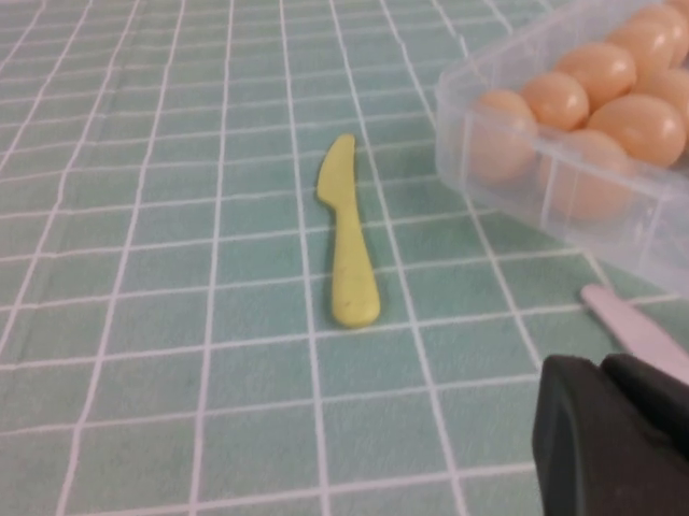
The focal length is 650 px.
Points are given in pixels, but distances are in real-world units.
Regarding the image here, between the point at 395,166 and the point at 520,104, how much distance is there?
0.08 meters

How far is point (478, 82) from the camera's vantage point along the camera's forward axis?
363mm

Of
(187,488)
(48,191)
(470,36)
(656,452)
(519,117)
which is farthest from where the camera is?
(470,36)

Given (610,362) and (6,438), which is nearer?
(610,362)

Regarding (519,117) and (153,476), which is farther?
(519,117)

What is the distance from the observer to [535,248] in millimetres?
330

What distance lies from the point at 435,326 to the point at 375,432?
6.2cm

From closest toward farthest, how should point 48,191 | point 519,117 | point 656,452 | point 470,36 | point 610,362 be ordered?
1. point 656,452
2. point 610,362
3. point 519,117
4. point 48,191
5. point 470,36

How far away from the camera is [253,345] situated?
0.29 m

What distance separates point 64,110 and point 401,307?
32.0cm

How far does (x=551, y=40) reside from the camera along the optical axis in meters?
0.40

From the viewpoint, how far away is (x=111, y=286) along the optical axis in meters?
0.33

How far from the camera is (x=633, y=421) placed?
88 mm

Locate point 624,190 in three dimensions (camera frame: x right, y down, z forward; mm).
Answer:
(115, -30, 272)

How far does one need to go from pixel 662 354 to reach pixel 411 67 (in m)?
0.30

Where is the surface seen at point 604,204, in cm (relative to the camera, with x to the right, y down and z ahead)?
(11.1, -2.6, 28.5)

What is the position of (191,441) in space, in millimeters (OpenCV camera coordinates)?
(-60, 69, 255)

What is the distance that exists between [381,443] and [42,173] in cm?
29.1

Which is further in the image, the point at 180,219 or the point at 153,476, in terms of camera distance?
the point at 180,219

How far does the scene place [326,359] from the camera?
0.927 ft

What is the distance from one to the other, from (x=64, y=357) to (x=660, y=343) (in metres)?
0.26

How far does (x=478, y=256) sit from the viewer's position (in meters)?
0.33

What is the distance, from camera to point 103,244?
0.35 meters
